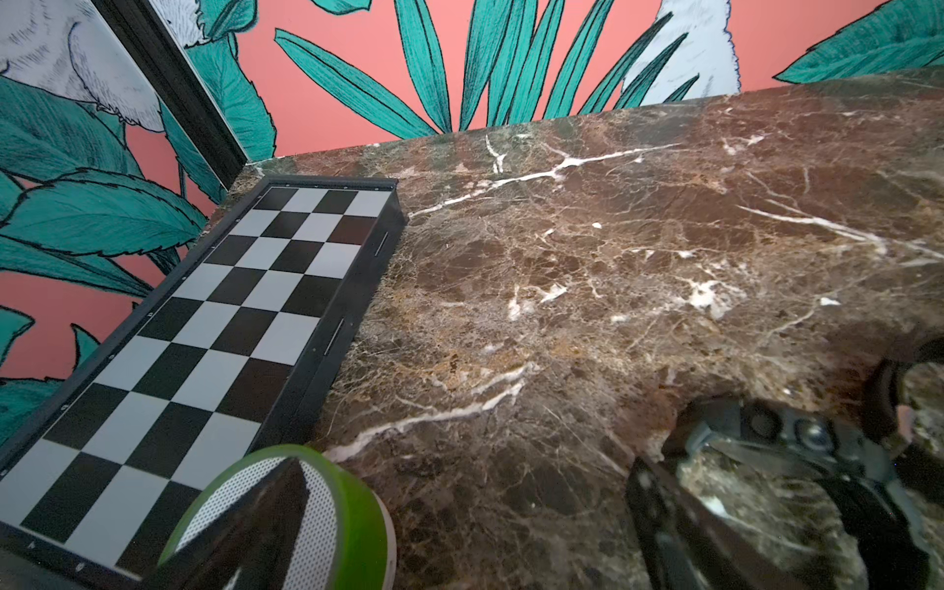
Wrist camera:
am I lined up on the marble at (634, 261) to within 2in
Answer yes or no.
no

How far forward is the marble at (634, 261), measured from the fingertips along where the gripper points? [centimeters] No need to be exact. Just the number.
15

